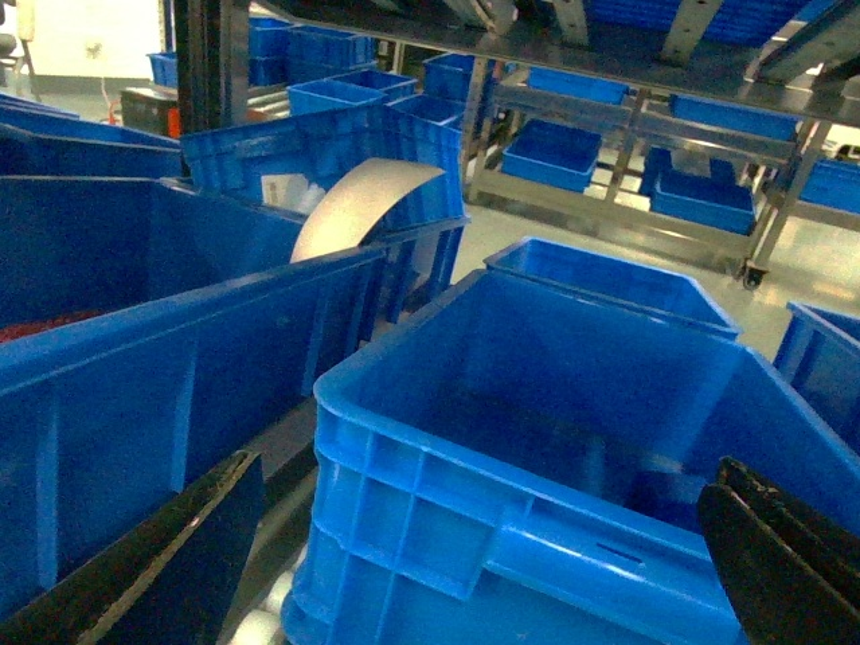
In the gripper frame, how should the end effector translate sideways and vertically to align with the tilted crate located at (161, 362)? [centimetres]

18cm to the left; 12cm down

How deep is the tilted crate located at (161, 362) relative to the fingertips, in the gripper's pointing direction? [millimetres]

213mm

